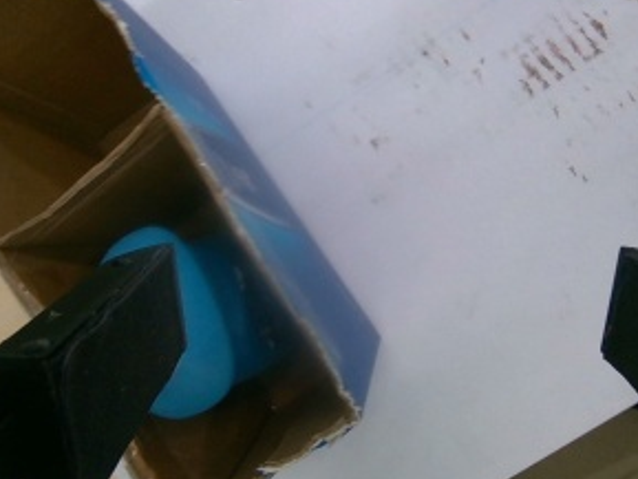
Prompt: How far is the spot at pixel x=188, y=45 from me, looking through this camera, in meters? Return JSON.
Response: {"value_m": 0.372}

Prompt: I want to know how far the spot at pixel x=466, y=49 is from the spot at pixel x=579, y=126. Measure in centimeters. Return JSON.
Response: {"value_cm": 9.8}

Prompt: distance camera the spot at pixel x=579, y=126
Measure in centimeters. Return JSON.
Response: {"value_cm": 33.0}

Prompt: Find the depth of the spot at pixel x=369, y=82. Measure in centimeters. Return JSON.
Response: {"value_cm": 35.2}

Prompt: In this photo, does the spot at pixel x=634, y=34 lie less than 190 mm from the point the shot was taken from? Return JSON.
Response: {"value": false}

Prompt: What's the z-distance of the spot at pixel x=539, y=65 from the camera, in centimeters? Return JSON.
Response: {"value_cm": 33.4}

